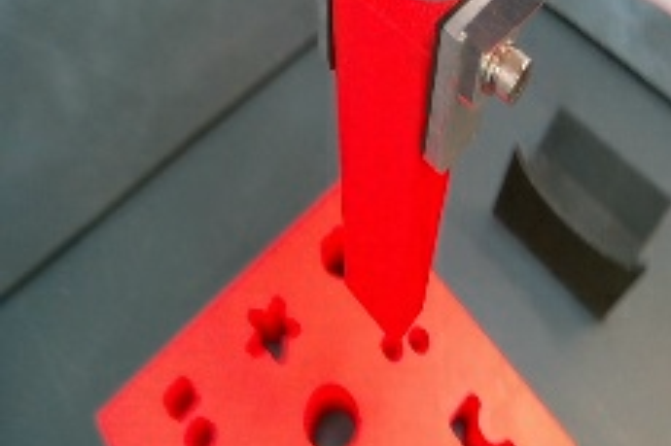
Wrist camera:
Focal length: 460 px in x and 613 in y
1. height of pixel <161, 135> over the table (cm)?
1.9 centimeters
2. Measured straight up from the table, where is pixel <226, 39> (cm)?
4.2 centimeters
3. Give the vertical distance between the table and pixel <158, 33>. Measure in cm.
6.7 centimeters
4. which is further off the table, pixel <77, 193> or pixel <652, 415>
pixel <77, 193>
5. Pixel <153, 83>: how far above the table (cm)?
4.6 centimeters
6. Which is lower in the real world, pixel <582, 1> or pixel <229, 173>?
pixel <229, 173>
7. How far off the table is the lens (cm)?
37.2 centimeters
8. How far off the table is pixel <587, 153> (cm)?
2.4 centimeters
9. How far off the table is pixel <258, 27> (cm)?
3.6 centimeters
